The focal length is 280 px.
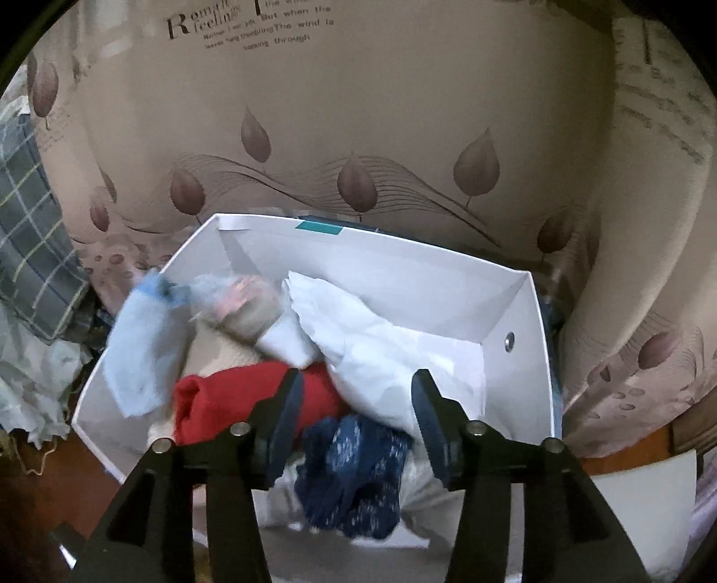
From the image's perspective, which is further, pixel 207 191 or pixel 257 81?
pixel 207 191

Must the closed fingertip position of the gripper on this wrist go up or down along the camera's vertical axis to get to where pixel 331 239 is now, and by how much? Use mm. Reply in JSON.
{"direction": "up", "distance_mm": 91}

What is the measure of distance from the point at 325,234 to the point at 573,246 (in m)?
0.350

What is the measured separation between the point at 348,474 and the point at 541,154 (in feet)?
1.105

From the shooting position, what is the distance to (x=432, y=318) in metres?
0.273

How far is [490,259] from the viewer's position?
38.1 centimetres

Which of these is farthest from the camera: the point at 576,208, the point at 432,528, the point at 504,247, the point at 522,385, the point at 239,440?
the point at 504,247

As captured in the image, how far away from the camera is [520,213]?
0.976ft

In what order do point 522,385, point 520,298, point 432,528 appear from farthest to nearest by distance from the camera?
point 520,298 → point 522,385 → point 432,528

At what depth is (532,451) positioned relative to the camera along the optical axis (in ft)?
0.208

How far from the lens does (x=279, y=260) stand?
26.3cm

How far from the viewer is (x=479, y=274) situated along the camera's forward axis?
21.7 cm

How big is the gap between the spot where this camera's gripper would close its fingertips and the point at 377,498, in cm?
7.0

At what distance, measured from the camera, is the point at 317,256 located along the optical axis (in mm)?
247

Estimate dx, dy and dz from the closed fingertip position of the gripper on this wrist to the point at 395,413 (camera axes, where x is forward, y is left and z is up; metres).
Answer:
(0.028, -0.022, -0.030)

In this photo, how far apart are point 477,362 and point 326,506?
21.9 centimetres

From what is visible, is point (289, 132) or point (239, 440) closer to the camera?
point (239, 440)

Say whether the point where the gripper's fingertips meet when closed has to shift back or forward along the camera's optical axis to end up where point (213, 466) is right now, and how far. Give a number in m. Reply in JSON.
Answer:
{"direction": "back", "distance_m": 0.071}

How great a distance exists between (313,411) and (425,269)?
0.145m

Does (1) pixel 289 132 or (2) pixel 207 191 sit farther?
(2) pixel 207 191

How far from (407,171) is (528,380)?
266 mm

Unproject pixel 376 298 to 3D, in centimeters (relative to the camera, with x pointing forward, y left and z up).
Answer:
(27.1, -1.9, 0.5)

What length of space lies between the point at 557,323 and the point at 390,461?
0.332 metres

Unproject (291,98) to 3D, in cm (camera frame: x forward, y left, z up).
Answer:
(25.8, 7.9, 24.6)

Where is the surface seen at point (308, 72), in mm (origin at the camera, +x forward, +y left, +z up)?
(222, 54, 255)

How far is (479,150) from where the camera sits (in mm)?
244

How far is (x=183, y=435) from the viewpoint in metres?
0.112
